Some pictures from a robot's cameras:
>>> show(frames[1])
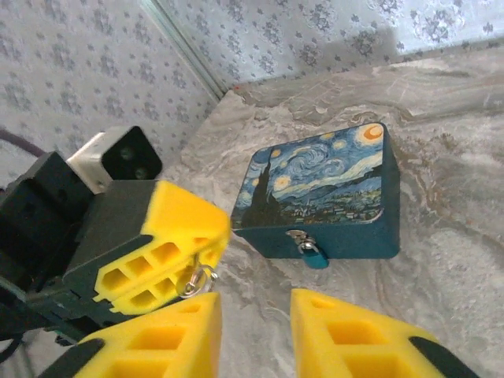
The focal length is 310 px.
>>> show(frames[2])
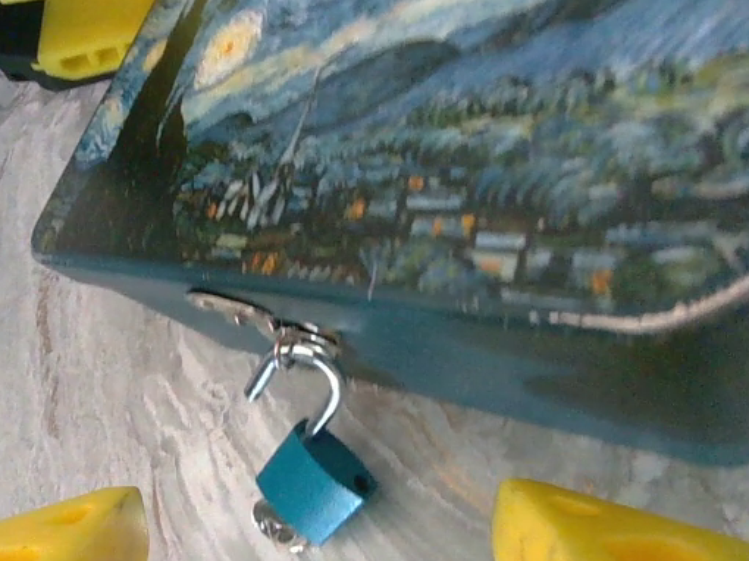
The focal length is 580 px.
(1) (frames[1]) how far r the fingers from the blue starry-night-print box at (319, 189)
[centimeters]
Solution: It measures 23.5 centimeters.
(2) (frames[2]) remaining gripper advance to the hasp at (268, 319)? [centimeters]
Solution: Close to 3.1 centimeters.
